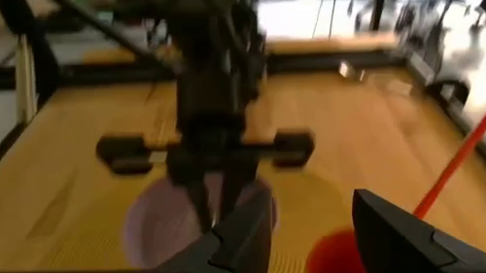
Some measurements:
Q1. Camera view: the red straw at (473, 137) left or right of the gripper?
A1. right

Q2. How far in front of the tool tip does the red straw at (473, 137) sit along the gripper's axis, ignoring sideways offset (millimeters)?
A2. 101

